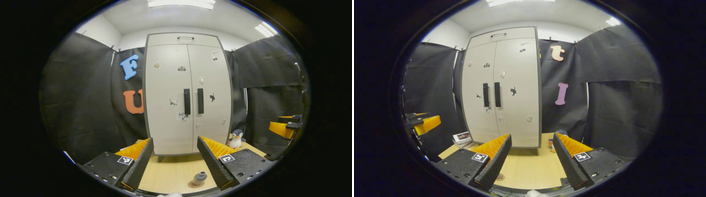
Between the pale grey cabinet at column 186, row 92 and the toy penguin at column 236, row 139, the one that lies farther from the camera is the toy penguin.
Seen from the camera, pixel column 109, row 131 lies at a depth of 727 mm.
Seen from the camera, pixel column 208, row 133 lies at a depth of 435 mm.
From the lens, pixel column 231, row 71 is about 974 mm away.
